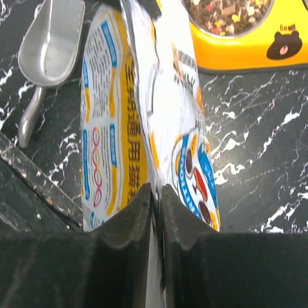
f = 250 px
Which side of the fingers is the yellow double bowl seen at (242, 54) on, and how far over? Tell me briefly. For the yellow double bowl seen at (242, 54): 12.7 cm right.
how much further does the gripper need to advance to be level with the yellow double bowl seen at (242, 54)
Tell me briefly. The yellow double bowl seen at (242, 54): 28.0 cm.
